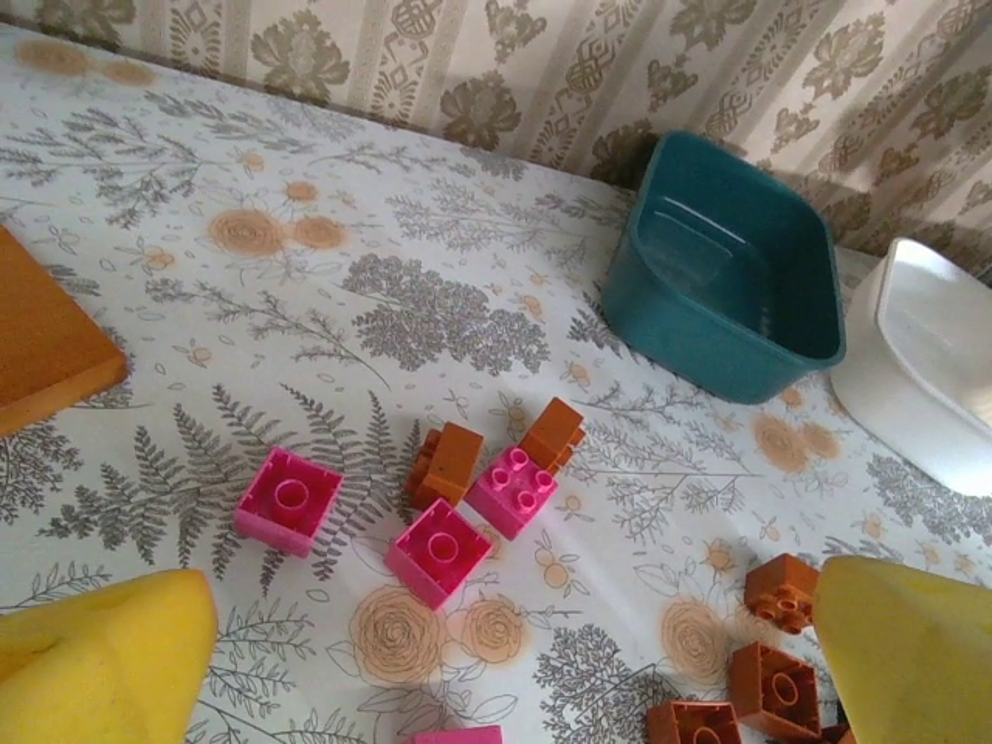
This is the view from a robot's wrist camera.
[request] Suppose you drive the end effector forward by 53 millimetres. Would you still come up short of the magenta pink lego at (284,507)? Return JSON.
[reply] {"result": true}
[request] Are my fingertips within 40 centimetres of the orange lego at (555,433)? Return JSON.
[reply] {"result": true}
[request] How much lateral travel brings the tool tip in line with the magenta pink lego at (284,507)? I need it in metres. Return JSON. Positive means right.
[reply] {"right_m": -0.087}
